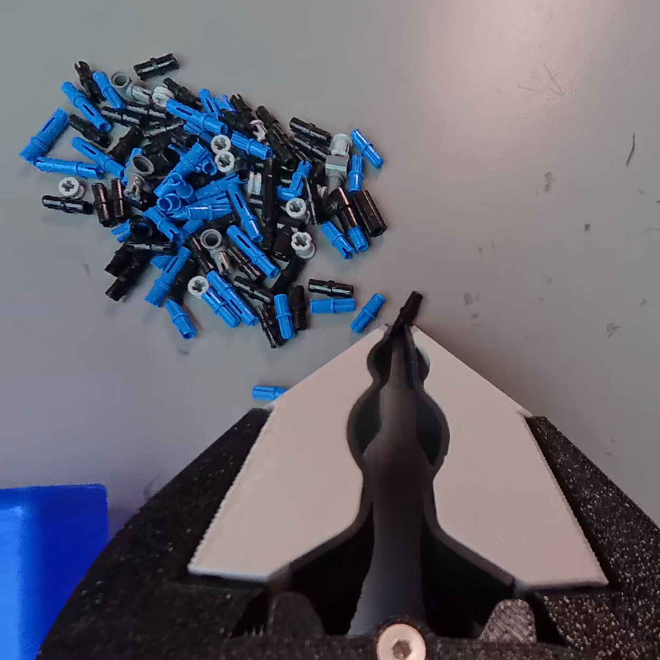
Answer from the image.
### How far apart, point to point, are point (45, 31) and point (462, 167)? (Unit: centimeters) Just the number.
18.1

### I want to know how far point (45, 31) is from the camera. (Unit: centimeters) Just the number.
21.1

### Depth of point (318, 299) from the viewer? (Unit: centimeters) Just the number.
16.2

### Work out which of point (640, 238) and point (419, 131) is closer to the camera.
point (640, 238)

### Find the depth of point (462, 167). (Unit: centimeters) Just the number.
16.7

